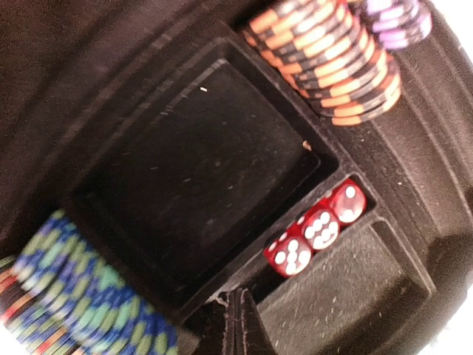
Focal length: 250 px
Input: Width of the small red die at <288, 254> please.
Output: 1.6 cm
